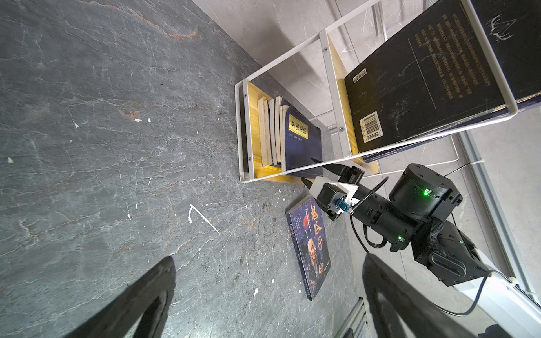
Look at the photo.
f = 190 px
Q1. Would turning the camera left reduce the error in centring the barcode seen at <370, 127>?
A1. no

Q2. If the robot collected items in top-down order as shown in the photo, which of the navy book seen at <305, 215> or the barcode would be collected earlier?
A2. the barcode

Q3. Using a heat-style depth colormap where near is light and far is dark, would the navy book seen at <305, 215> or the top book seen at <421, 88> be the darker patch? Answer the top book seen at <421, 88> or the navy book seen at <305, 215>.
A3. the navy book

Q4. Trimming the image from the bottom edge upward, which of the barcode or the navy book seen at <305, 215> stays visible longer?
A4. the barcode

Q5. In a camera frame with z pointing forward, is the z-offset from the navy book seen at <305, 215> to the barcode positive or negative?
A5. negative

